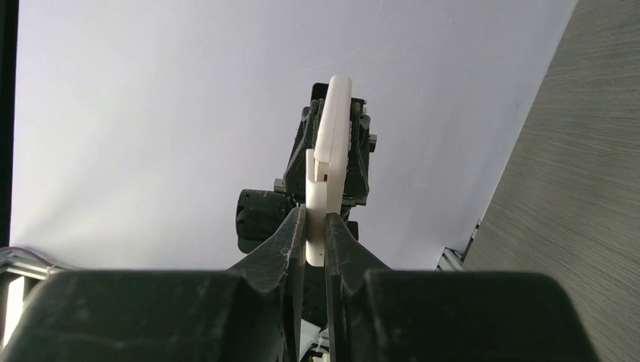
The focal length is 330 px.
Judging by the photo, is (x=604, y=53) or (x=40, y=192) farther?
(x=40, y=192)

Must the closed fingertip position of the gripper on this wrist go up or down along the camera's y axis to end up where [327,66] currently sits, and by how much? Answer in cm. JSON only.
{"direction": "up", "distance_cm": 23.3}

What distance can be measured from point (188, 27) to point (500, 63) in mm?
581

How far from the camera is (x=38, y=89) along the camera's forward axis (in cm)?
63.0

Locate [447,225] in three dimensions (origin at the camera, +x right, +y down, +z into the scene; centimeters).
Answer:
(26.6, 9.1, 69.1)

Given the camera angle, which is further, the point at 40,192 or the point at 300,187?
the point at 40,192

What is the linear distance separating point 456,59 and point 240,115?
0.421 metres

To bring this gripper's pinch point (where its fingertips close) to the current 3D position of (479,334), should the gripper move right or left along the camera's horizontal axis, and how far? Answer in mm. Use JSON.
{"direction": "right", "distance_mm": 18}

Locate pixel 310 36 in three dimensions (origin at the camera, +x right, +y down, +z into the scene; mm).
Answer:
(-21, -267, 596)

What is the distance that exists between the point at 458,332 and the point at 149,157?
28.88 inches

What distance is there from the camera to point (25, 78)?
2.048 feet

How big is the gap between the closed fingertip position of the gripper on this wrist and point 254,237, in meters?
0.214

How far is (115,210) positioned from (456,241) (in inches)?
28.98

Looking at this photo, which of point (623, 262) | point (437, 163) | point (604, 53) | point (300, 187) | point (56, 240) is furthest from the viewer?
point (56, 240)

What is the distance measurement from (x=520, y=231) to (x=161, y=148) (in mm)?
665

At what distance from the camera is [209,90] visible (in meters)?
0.626

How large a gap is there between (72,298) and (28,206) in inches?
35.44

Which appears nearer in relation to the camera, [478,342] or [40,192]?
[478,342]

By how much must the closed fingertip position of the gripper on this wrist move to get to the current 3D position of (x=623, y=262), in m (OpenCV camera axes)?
(0.313, 0.065, 0.183)

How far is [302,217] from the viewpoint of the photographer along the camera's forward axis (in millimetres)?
134

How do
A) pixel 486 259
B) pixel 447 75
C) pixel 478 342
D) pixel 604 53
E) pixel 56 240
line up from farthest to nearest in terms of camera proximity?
pixel 56 240 > pixel 447 75 > pixel 486 259 > pixel 604 53 > pixel 478 342

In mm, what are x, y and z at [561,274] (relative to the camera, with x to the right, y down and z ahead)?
(296, 115, 398)

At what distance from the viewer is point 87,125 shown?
0.647m

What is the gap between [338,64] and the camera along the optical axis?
608 millimetres

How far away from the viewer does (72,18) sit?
0.594 m

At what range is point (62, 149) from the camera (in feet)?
2.170

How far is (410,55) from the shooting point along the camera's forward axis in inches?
23.68
